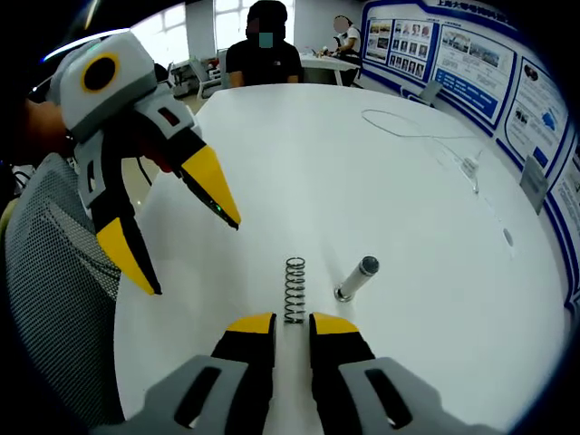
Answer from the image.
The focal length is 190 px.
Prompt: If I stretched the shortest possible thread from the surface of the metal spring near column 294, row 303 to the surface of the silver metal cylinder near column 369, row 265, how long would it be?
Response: 0.024 m

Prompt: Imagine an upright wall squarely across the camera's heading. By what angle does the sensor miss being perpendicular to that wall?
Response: 38 deg

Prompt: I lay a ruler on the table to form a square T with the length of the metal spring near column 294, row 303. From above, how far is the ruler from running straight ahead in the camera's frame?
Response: 89 deg

